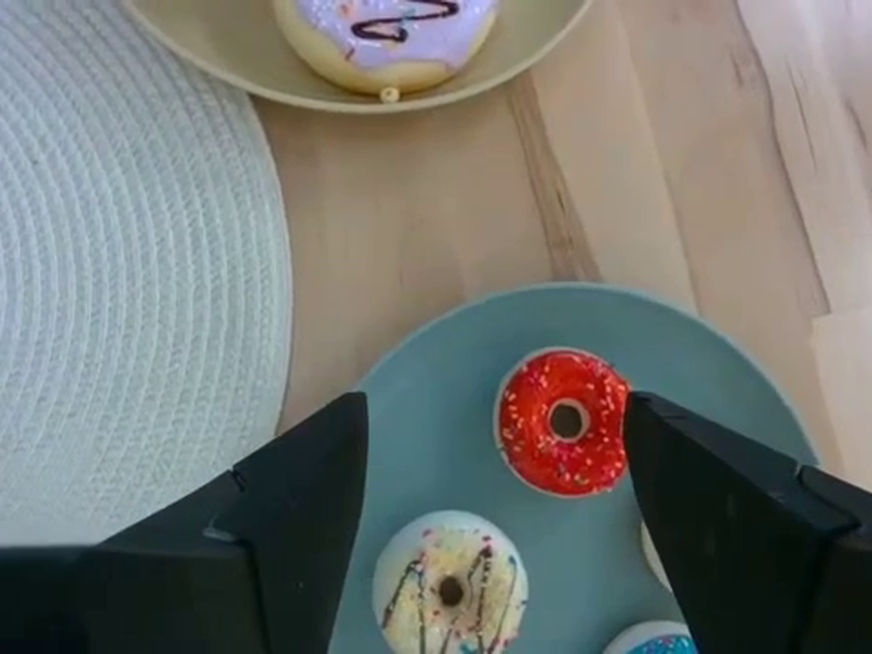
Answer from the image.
Prompt: In this frame, does nudging the smooth teal plate @ (440, 409) right put more distance between it and the gripper? Format: JSON
Response: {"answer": false}

Prompt: With the gripper held still, would the red sprinkled mini donut @ (565, 422) need to move right to line up with it? Format: JSON
Response: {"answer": false}

